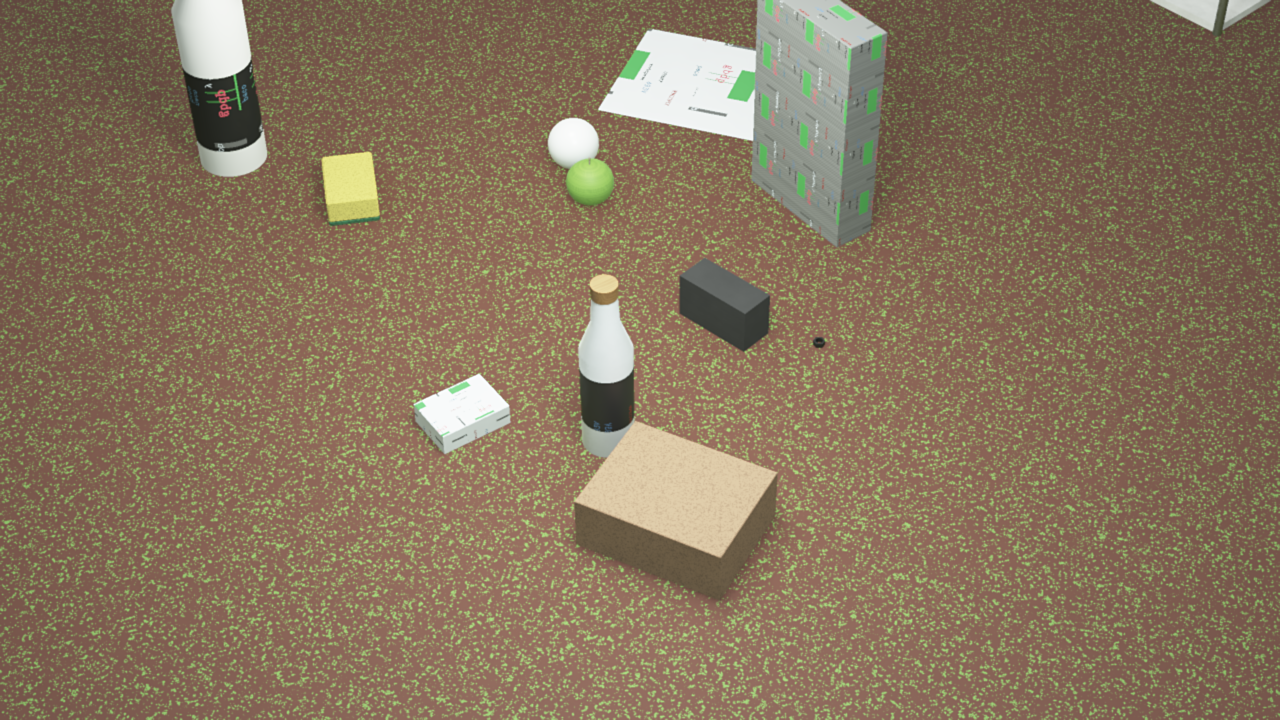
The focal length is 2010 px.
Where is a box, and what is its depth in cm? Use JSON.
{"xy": [462, 413], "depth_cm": 227.9}
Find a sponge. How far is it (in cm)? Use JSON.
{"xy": [350, 189], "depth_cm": 257.0}
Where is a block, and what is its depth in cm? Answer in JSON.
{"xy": [724, 304], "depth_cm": 237.0}
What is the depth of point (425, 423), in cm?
228.4
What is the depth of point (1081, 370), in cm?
236.2
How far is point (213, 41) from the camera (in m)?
2.514
